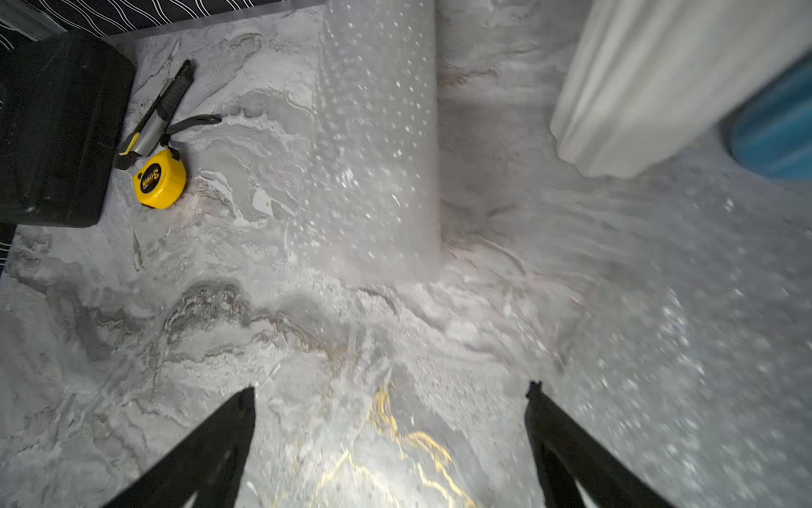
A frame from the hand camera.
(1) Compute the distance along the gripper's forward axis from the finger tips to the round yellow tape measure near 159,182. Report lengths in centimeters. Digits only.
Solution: 24.6
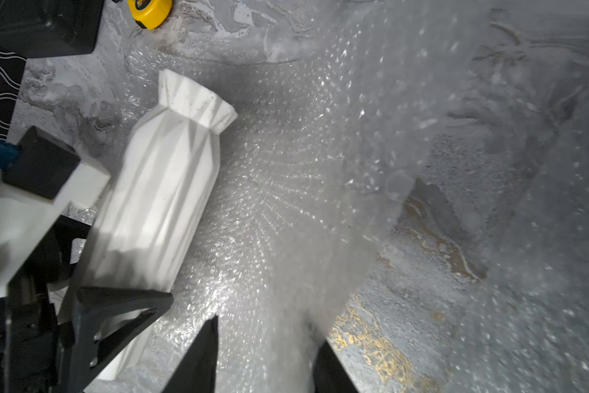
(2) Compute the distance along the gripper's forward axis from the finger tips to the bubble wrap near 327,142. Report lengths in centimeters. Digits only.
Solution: 17.0
